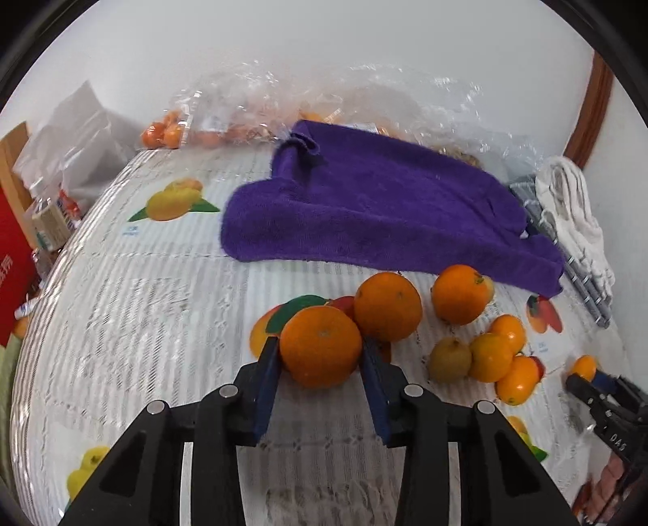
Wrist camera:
the spot at (391, 221) vs the spot at (314, 401) farther: The spot at (391, 221)
the spot at (391, 221) → the spot at (510, 176) length: 41.8 cm
the spot at (506, 393) depth (from camera): 11.6 cm
farther from camera (the spot at (510, 176) vs the spot at (288, 395)): The spot at (510, 176)
depth of the spot at (133, 350): 10.8 cm
3D dist the spot at (288, 395) to the spot at (509, 283): 23.3 cm
depth of the spot at (509, 283): 20.0 cm
